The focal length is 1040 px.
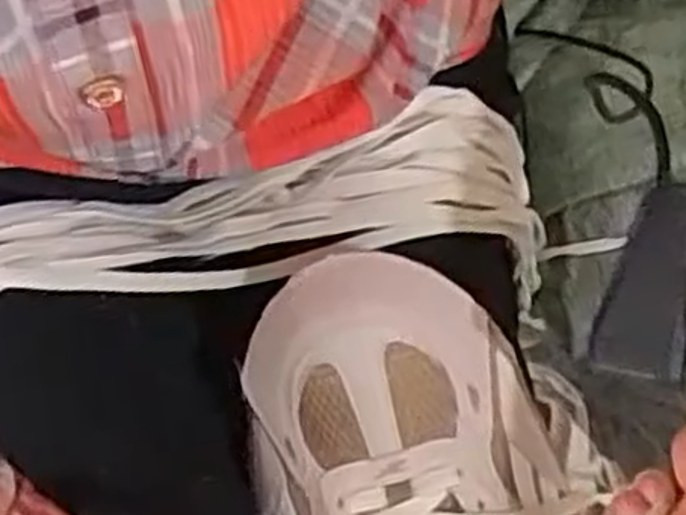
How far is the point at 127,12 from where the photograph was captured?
11.13 inches

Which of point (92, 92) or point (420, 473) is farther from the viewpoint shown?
point (420, 473)

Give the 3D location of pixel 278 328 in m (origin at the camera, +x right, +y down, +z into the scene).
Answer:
(-0.026, 0.028, 0.415)

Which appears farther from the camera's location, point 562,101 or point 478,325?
point 562,101

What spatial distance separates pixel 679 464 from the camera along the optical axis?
36.6 centimetres

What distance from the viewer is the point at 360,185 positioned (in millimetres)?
449

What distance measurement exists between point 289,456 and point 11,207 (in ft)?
0.503

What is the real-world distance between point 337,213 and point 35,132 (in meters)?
0.154

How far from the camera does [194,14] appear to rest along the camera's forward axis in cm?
28.6

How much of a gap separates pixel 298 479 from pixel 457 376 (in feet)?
0.256

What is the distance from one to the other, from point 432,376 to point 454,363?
12 mm

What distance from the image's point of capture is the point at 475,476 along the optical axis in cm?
41.3

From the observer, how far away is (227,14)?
0.298m

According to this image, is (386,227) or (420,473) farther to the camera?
(386,227)

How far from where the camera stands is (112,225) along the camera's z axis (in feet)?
1.445

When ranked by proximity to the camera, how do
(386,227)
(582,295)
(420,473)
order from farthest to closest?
(582,295) > (386,227) > (420,473)

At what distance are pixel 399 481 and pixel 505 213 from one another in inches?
5.48

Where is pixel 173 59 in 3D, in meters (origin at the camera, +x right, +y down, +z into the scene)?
(-0.050, -0.058, 0.302)

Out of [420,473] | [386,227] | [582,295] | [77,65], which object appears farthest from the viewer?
[582,295]

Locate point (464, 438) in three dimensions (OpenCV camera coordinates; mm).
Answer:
(48, 72, 416)

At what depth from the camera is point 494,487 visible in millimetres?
418

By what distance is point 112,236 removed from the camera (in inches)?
17.25

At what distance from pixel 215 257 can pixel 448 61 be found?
0.137 m
